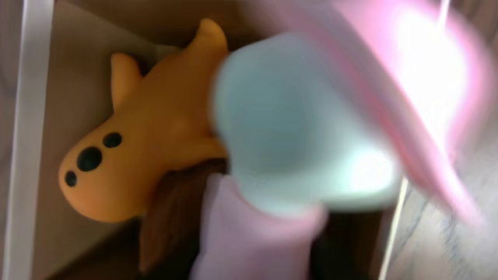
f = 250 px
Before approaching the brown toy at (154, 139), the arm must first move 5.7 cm left and 0.6 cm up.
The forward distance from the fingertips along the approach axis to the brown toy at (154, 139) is 6.4 cm.
